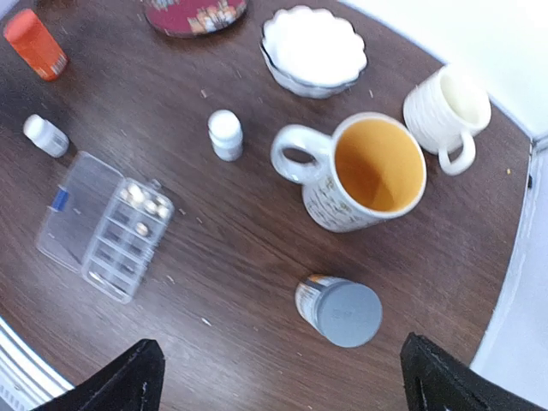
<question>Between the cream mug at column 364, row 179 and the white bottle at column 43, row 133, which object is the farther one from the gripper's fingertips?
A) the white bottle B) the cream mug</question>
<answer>A) the white bottle</answer>
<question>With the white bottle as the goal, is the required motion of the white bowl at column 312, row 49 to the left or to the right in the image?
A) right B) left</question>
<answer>B) left</answer>
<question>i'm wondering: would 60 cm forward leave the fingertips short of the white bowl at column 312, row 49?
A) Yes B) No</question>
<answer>B) No</answer>
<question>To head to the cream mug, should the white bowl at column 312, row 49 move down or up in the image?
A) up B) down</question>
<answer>B) down</answer>
